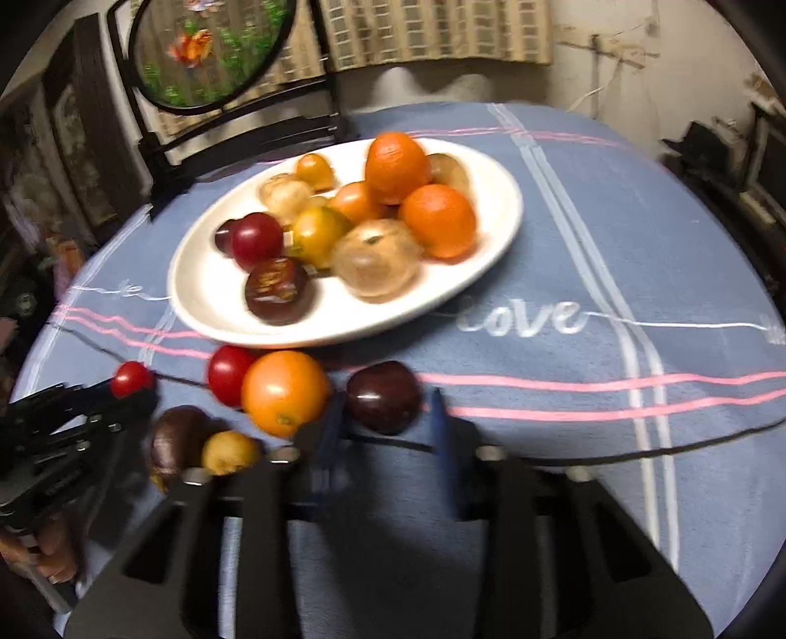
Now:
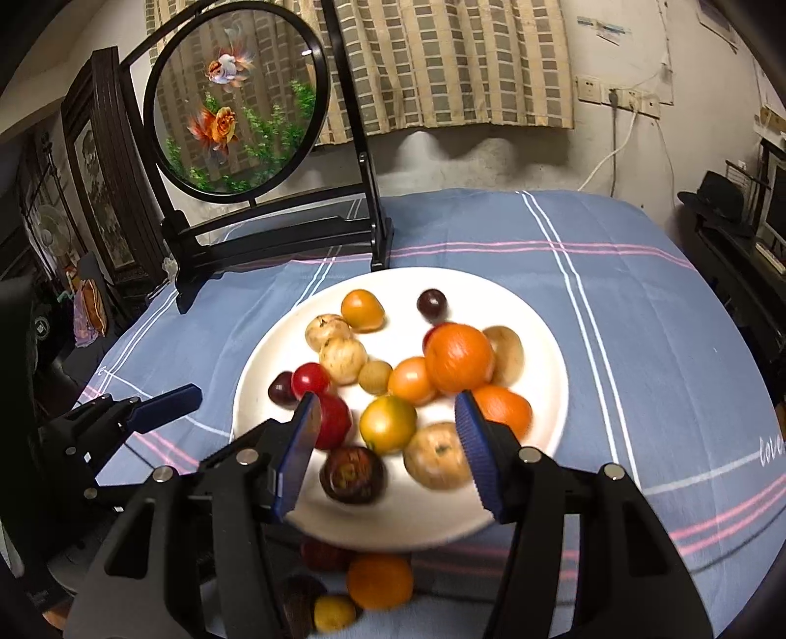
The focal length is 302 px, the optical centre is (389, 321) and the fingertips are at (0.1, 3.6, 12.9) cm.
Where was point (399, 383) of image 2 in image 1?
[337, 203]
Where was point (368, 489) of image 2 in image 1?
[292, 292]
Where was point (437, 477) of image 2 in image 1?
[366, 266]
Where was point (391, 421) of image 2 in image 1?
[319, 221]
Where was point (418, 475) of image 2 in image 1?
[345, 269]
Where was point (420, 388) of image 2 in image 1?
[360, 207]
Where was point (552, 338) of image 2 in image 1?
[501, 169]
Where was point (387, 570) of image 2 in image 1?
[295, 358]
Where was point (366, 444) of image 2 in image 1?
[294, 251]
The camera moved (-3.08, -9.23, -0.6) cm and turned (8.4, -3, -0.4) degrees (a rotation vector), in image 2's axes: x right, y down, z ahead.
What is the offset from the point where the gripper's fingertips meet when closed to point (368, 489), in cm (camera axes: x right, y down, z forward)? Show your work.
In image 1: (292, 292)
Lens distortion: too large to triangulate
Depth ≈ 15.8 cm
Right of the camera ≈ -1.2 cm
Down from the camera ≈ 9.9 cm
Offset = (right, down, depth) − fingertips = (-1.2, 9.9, 15.8) − (0.1, 3.6, 12.9) = (-1.3, 6.3, 2.9) cm
Would closing now pinch that exact spot? no
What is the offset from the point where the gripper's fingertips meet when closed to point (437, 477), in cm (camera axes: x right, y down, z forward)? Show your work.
In image 1: (366, 266)
Lens distortion: too large to triangulate
Depth ≈ 15.4 cm
Right of the camera ≈ 2.8 cm
Down from the camera ≈ 8.9 cm
Offset = (right, down, depth) − fingertips = (2.8, 8.9, 15.4) − (0.1, 3.6, 12.9) = (2.7, 5.3, 2.5) cm
Would closing now pinch that exact spot? no
